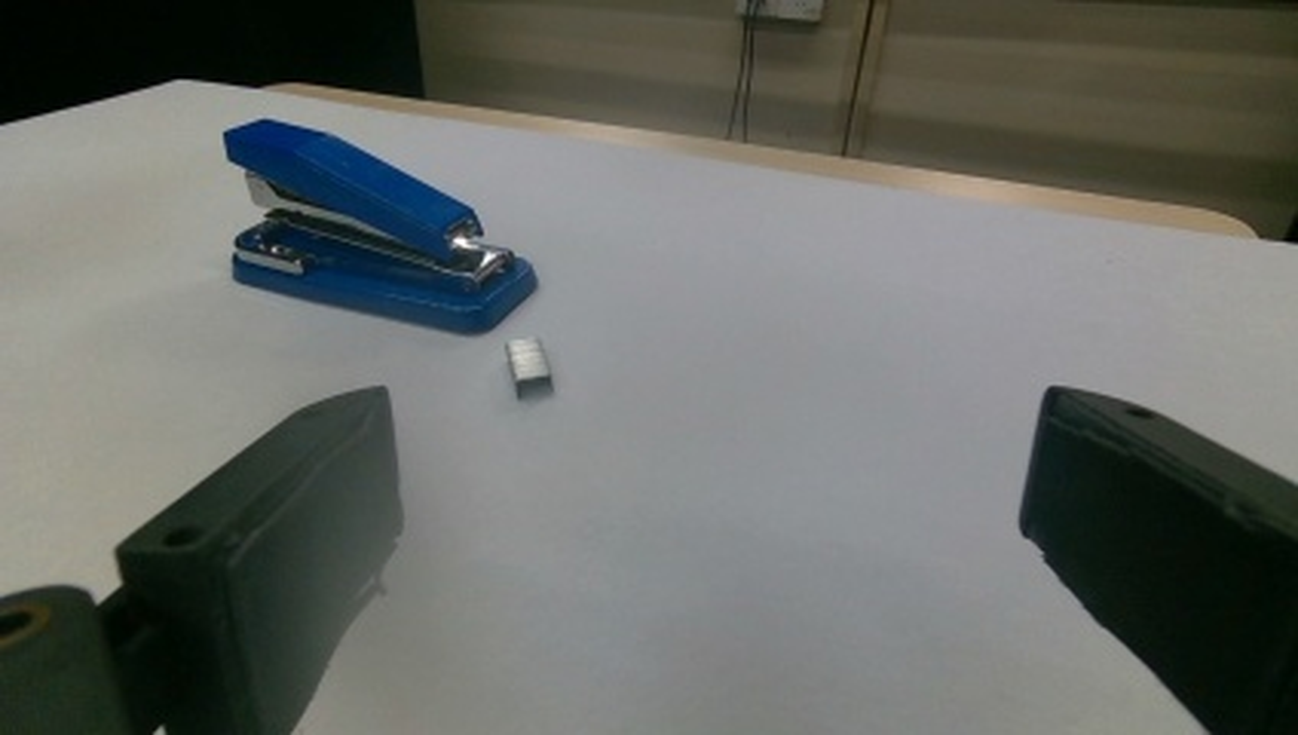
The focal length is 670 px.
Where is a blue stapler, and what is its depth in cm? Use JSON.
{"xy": [362, 243], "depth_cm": 27.2}
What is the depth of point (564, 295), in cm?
28.3
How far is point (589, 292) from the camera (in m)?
0.28
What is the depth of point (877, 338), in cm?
25.8
